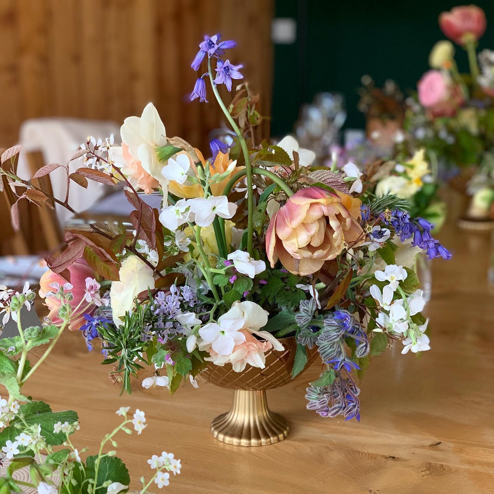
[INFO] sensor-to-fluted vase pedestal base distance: 1.243 metres.
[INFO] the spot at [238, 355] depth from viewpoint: 1.050 metres.
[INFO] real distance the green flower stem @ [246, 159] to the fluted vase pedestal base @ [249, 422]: 0.379 metres.
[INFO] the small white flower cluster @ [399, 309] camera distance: 1.062 metres.
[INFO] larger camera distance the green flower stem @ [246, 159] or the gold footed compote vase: The gold footed compote vase.
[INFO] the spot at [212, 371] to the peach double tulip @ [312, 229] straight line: 0.254 metres.
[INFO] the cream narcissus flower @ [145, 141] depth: 1.039 metres.
